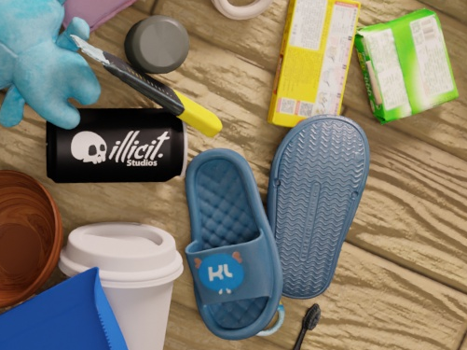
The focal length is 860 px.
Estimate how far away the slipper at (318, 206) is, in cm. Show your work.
Edge pixels: (342, 116), (282, 293)
Actual size across the line of sight ≈ 21.0 cm
Size in pixels = √((342 - 282)² + (293 - 116)²) = 187 px
Depth = focal length · actual size / size in pixels = 860 · 21.0 / 187 = 96.6 cm
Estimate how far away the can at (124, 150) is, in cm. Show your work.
Edge pixels: (46, 145), (186, 145)
Actual size across the line of sight ≈ 15.0 cm
Size in pixels = 186 - 46 = 140 px
Depth = focal length · actual size / size in pixels = 860 · 15.0 / 140 = 92.1 cm
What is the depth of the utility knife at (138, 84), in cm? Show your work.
Edge pixels: (69, 36), (220, 130)
Actual size across the line of sight ≈ 18.0 cm
Size in pixels = √((220 - 69)² + (130 - 36)²) = 178 px
Depth = focal length · actual size / size in pixels = 860 · 18.0 / 178 = 87.0 cm
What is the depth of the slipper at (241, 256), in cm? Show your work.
Edge pixels: (206, 150), (252, 337)
Actual size across the line of sight ≈ 21.0 cm
Size in pixels = √((252 - 206)² + (337 - 150)²) = 193 px
Depth = focal length · actual size / size in pixels = 860 · 21.0 / 193 = 93.6 cm
